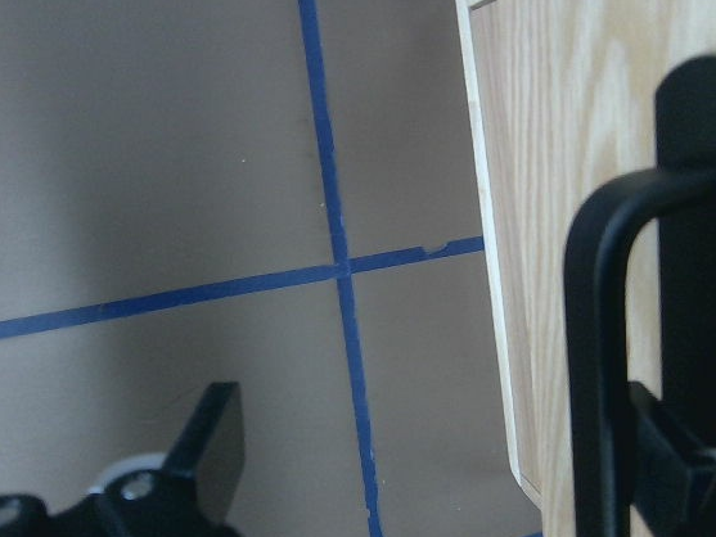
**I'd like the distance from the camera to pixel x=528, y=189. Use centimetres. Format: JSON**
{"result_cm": 23.1}

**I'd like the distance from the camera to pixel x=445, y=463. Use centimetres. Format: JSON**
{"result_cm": 43.7}

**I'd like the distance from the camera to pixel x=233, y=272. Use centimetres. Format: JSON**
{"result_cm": 36.9}

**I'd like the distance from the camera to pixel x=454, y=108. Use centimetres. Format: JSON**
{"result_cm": 37.9}

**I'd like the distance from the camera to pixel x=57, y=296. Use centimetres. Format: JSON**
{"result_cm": 34.8}

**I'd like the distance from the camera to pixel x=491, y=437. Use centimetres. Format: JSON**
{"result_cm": 44.2}

